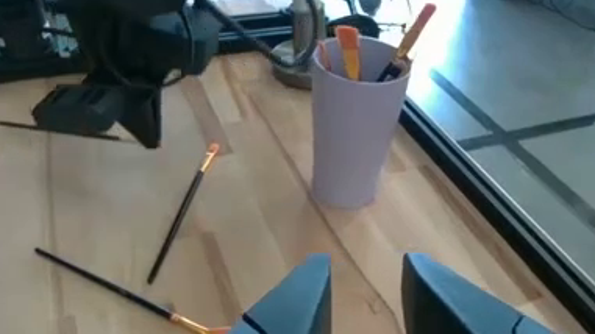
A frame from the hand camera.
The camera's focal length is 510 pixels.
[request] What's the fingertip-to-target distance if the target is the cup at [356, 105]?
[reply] It measures 10.9 in.
